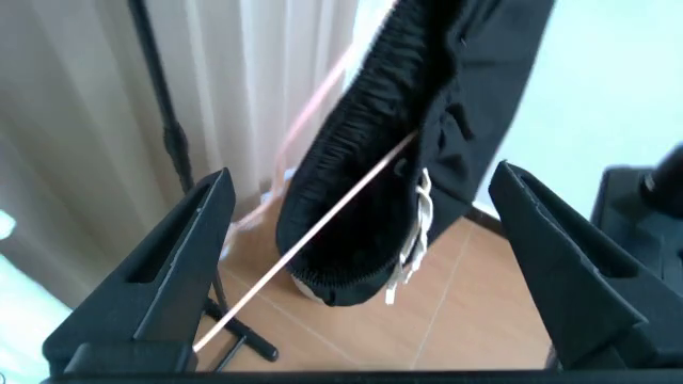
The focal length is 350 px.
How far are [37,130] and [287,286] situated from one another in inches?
34.55

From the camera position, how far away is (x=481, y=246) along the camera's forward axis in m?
1.46

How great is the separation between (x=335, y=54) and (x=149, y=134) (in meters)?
0.70

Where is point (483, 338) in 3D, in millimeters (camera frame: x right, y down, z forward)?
(501, 512, 1189)

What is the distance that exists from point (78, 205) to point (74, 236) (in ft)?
0.23

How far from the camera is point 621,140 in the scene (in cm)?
100.9

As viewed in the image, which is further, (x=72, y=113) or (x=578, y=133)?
(x=578, y=133)

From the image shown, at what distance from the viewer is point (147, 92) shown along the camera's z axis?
0.72m

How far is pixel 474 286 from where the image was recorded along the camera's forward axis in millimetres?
1327

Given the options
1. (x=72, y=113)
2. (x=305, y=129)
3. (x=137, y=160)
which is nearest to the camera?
(x=72, y=113)

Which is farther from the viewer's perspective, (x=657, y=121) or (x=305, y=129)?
(x=305, y=129)

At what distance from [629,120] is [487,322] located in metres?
0.78

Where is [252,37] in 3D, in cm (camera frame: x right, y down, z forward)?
(-21.0, -37.1, 83.6)

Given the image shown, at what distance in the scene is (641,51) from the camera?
2.864ft

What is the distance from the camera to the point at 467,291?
1307 millimetres

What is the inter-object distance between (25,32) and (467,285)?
1.39 m

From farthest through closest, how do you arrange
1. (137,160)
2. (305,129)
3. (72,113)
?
(305,129)
(137,160)
(72,113)

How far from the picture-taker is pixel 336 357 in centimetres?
110.7

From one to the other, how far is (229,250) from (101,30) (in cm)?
92.9

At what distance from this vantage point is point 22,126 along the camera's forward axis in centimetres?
57.6

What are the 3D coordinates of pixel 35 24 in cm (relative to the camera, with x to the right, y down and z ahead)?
(-43.1, -23.7, 48.9)

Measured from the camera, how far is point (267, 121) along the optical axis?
1.10 m

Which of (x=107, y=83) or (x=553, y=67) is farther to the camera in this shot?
(x=553, y=67)
